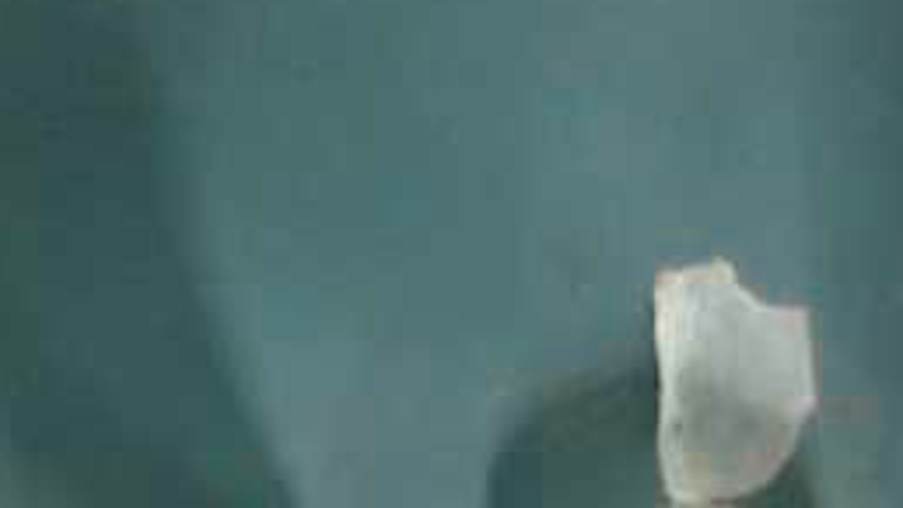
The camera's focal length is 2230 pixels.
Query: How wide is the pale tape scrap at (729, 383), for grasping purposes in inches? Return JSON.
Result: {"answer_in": 0.4}
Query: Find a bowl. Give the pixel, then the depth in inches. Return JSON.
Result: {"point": null, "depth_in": null}
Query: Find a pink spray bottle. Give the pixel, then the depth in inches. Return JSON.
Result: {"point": null, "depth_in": null}
